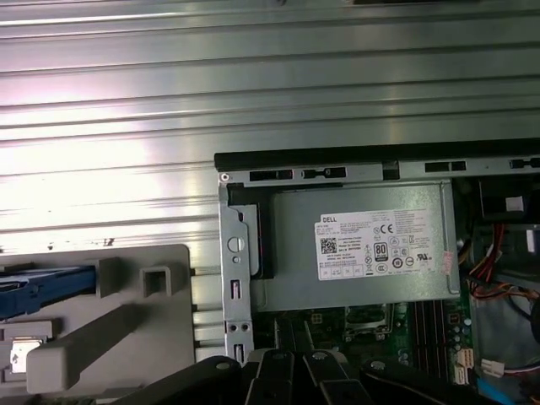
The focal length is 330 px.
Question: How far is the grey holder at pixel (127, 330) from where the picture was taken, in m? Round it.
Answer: 0.35 m or so.

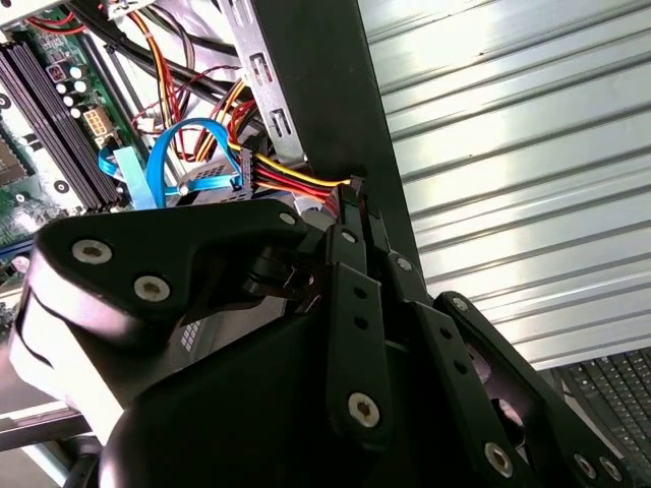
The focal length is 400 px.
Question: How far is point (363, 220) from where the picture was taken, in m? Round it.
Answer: 0.15 m or so.

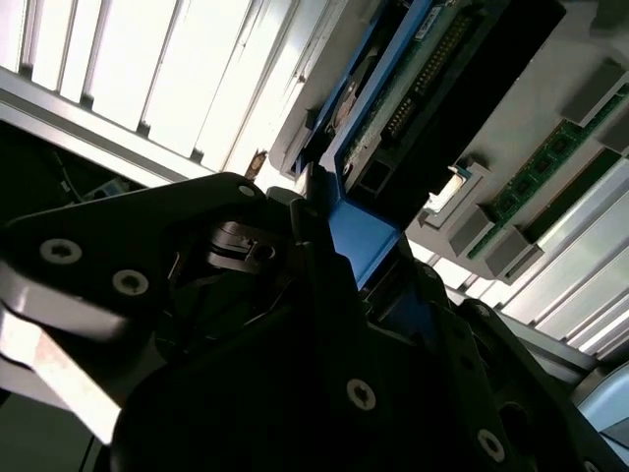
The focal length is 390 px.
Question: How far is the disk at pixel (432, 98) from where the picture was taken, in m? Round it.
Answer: 0.11 m or so.

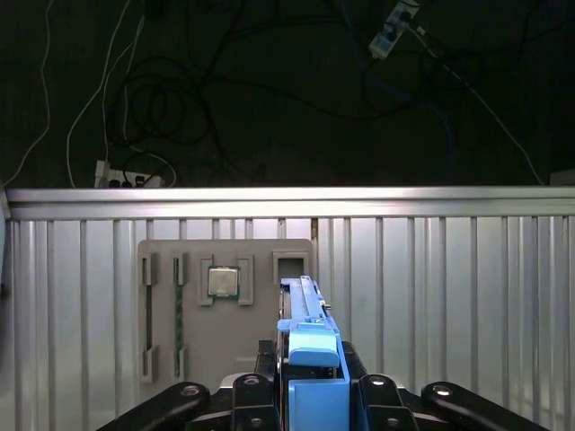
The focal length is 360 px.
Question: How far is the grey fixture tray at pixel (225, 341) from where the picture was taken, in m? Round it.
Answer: 0.42 m or so.

